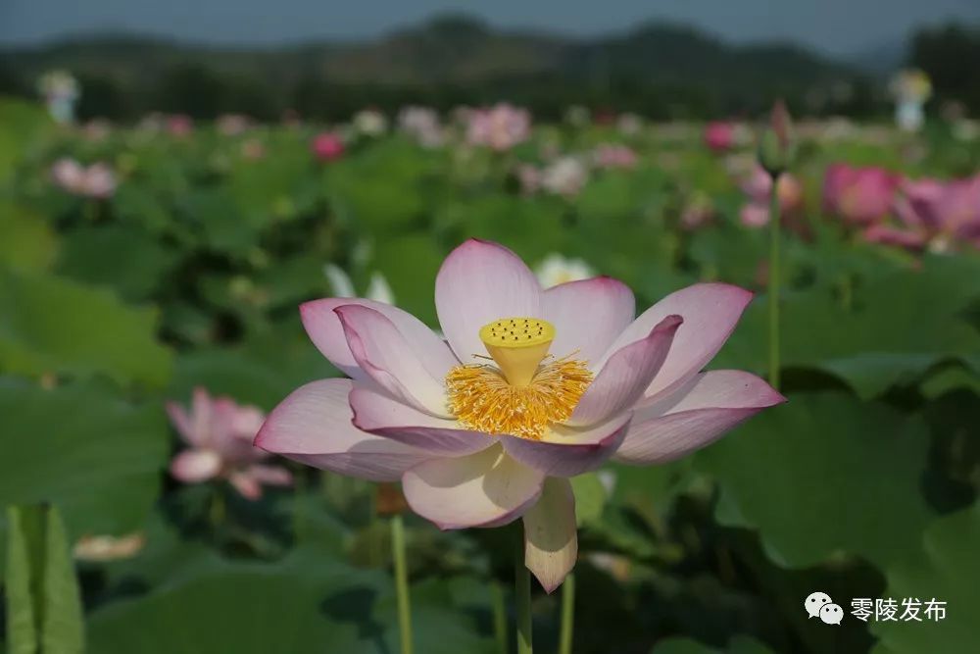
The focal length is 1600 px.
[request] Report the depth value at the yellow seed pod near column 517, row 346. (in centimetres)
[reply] It's 69.4cm away.
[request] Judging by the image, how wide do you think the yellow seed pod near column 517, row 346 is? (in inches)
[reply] The yellow seed pod near column 517, row 346: about 1.2in.
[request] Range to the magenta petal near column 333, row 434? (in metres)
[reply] It's about 0.666m away.
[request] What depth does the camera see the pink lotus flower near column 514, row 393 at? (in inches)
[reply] 28.3in, roughly.
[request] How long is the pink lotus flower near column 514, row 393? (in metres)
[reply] My estimate is 0.219m.
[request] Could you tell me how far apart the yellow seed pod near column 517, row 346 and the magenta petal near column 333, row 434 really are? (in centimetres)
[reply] Close to 9.0cm.
